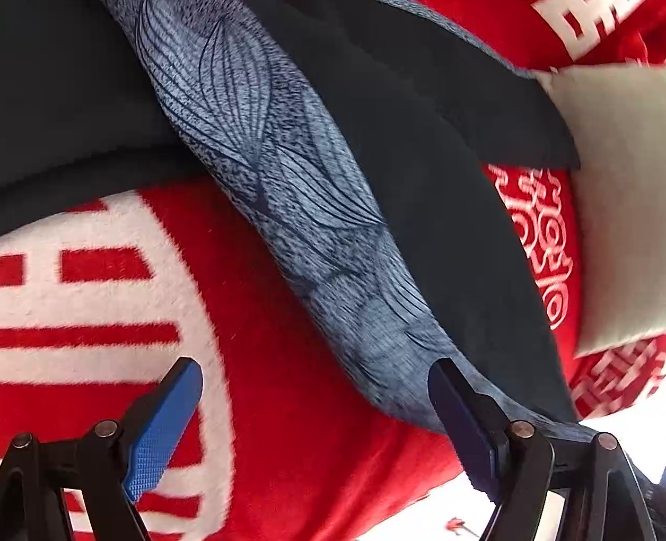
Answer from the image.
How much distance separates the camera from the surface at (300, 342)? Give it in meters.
0.149
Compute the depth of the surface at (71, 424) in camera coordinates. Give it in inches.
3.7
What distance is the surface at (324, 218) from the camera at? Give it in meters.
0.126
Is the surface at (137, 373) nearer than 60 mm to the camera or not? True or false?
False
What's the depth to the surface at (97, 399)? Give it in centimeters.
10.2
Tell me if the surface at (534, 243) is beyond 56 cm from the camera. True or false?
False
